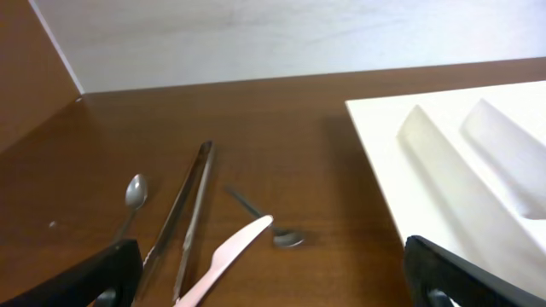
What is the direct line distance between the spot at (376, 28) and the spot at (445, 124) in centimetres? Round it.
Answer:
26 centimeters.
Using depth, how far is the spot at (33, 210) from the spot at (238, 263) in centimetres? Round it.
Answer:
30 centimeters.
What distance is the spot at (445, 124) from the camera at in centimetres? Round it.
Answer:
38 centimeters.
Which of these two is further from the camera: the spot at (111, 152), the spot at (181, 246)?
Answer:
The spot at (111, 152).
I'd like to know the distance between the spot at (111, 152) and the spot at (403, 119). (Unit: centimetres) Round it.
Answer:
45 centimeters.
